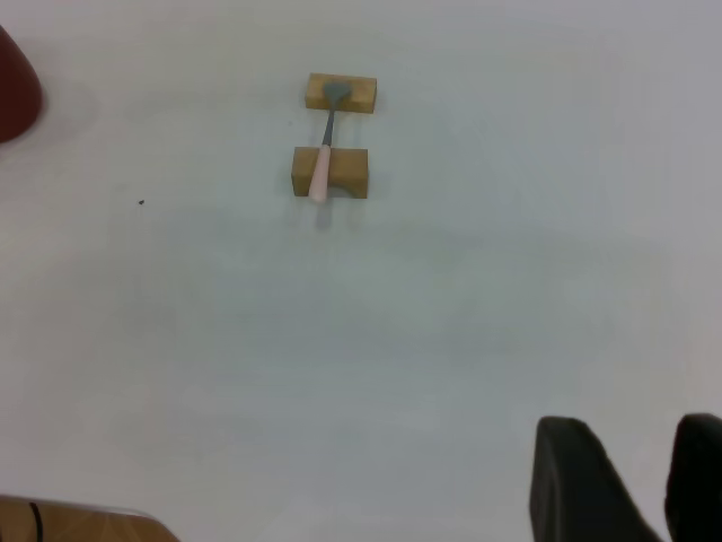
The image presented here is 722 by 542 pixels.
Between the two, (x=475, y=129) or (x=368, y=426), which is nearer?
(x=368, y=426)

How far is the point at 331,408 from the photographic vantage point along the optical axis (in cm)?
48.1

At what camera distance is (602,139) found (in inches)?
23.67

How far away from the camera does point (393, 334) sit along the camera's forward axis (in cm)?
50.9

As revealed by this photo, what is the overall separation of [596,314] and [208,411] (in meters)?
0.29

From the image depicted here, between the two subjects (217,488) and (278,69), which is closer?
(217,488)

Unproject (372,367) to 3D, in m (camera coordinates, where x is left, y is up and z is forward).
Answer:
(-0.013, -0.066, 0.496)

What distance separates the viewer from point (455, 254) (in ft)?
1.78

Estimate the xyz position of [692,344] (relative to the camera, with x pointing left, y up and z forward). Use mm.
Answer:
(-246, -50, 506)

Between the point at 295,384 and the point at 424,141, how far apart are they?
24.7 centimetres

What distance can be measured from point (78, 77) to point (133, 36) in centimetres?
6.8

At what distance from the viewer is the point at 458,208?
1.852ft

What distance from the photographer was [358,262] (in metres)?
0.54

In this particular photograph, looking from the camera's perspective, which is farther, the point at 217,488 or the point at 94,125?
the point at 94,125

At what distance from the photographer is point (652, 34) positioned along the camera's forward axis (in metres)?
0.67

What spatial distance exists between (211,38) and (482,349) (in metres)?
0.40

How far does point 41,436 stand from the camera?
47.0 centimetres

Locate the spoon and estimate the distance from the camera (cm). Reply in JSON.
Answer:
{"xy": [323, 173], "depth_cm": 54.3}
